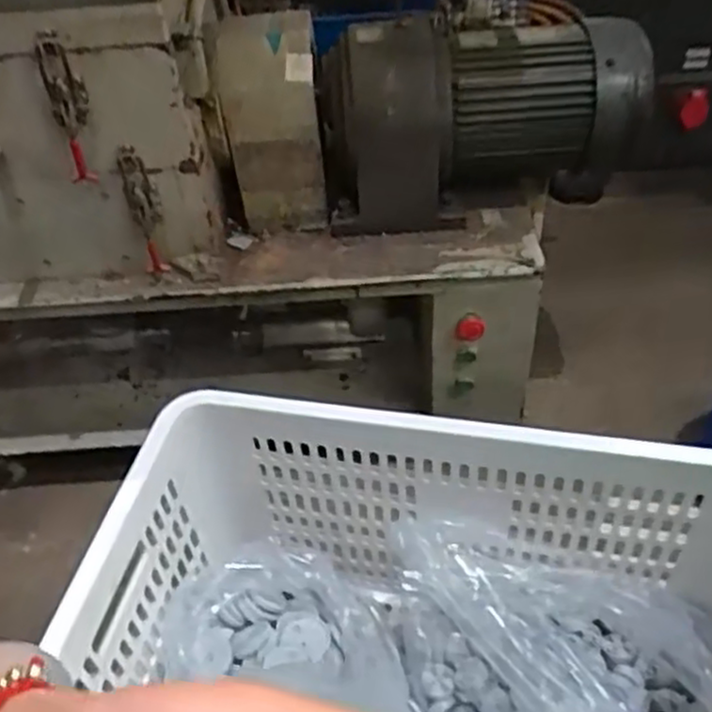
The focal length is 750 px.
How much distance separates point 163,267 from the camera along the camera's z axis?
1.05 m

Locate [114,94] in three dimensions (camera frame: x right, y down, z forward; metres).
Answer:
(-0.286, -0.309, 0.896)

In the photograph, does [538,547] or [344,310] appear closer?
[538,547]

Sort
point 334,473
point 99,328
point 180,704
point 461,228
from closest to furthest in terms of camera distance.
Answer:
point 180,704
point 334,473
point 461,228
point 99,328

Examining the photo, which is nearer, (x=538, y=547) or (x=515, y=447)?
(x=515, y=447)

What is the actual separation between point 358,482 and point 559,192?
1580mm

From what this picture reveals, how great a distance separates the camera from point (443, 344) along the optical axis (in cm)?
116.9

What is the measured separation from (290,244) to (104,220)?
260 mm

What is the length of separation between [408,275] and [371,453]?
43.3cm

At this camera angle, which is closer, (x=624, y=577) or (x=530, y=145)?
(x=624, y=577)

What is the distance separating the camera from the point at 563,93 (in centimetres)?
112.6

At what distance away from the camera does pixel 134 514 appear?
634 millimetres

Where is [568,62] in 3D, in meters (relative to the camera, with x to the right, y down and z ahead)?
(0.309, -0.427, 1.098)

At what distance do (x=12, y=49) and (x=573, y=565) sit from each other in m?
0.85

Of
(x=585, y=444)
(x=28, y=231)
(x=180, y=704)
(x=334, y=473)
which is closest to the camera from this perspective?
(x=180, y=704)

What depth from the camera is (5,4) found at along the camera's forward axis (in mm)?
860

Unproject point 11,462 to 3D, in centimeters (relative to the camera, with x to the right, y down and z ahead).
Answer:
(-61.2, 18.9, 134.2)

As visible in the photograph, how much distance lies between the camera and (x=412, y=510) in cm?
72.9

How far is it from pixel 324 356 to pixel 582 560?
783 millimetres

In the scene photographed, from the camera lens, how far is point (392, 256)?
1.11 metres

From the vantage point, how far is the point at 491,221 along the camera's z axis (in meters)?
1.17

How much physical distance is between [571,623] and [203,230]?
0.69m

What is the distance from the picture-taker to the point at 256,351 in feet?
4.75
